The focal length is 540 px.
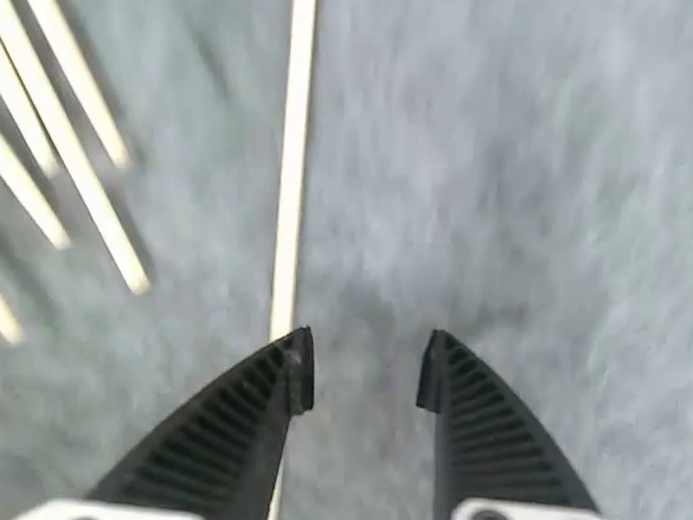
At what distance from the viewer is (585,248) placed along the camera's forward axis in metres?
0.200

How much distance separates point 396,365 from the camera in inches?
7.35

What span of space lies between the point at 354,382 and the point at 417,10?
4.76 inches

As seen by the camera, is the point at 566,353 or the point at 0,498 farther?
the point at 566,353

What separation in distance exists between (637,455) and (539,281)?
9.4 centimetres

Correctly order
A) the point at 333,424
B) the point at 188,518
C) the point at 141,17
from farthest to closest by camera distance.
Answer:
1. the point at 333,424
2. the point at 141,17
3. the point at 188,518

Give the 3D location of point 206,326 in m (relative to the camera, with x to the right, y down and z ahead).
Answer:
(-0.042, 0.020, 0.163)

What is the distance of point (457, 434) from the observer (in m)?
0.097

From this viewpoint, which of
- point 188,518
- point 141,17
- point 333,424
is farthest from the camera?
point 333,424

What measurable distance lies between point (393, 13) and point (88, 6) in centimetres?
8.6

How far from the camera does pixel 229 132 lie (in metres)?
0.155

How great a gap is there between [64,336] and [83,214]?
0.035 m

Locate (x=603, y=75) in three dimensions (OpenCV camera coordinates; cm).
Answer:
(8.9, -6.4, 18.8)

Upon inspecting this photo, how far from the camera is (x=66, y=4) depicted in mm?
136

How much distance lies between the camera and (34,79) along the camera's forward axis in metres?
0.136

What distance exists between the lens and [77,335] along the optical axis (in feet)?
0.496

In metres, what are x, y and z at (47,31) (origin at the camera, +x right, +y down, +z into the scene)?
(-0.076, -0.058, 0.136)

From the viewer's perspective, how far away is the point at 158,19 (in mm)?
144

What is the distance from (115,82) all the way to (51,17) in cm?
2.1

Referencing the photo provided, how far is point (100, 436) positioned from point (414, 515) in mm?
114

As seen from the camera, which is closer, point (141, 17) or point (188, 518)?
point (188, 518)

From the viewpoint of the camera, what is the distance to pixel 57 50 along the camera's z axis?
0.452ft
